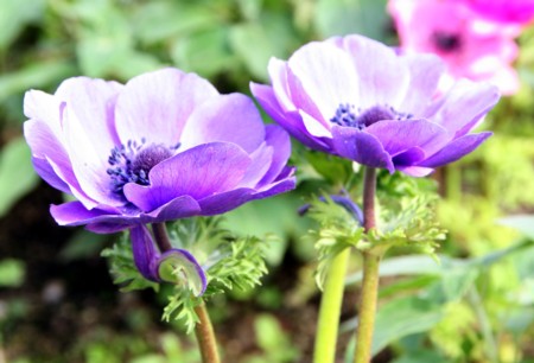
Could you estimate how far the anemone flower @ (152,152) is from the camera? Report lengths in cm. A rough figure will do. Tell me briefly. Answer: Maybe 33 cm.
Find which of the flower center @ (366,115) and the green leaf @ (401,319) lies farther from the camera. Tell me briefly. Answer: the green leaf
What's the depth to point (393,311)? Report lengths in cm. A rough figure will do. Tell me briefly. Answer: Roughly 44 cm.
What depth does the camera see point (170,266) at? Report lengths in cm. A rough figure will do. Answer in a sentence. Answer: The depth is 32 cm.
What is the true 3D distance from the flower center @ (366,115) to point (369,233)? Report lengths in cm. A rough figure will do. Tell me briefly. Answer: Around 3 cm.
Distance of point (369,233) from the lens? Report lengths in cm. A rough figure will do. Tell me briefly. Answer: Looks like 32 cm.
